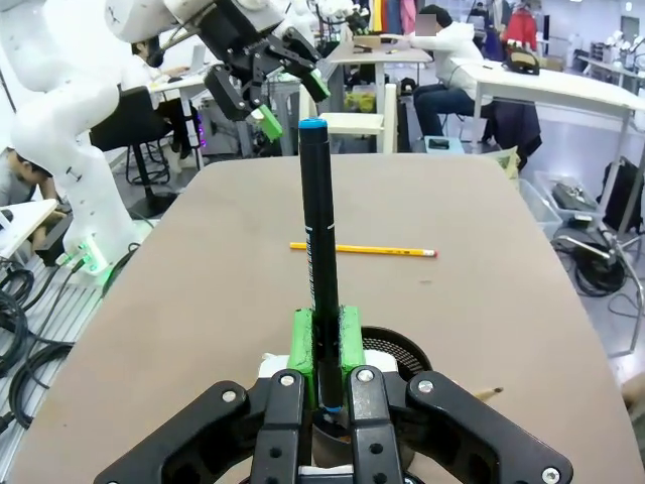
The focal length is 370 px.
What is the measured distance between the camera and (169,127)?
7.203 feet

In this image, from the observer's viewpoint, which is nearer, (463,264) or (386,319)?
(386,319)

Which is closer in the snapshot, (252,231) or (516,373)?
(516,373)

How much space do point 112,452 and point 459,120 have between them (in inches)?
122.12

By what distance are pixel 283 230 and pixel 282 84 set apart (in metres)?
1.774

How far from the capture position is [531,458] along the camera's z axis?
2.62 inches

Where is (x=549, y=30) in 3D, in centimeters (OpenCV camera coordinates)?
(382.3, -372.4, 451.4)

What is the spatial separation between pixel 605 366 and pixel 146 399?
45.1cm

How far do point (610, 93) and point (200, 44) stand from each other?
261.3 cm

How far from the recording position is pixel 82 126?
0.545 metres

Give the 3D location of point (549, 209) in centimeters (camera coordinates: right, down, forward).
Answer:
(127.2, -23.6, 177.9)

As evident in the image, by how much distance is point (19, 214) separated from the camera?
0.809 m

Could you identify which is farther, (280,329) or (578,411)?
(280,329)

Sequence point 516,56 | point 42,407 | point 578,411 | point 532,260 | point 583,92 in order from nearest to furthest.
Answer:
1. point 578,411
2. point 42,407
3. point 532,260
4. point 583,92
5. point 516,56

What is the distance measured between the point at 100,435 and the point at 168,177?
8.847 feet

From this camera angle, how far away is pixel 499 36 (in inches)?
150.17

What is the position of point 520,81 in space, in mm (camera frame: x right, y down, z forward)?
(904, -780, 1382)

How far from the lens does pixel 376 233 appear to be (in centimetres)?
48.3

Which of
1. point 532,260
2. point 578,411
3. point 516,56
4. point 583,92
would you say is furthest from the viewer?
point 516,56

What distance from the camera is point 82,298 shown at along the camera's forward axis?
61.8 cm

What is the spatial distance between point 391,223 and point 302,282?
0.163 metres

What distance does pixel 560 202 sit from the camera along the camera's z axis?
6.165ft

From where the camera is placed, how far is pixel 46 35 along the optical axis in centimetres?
45.8
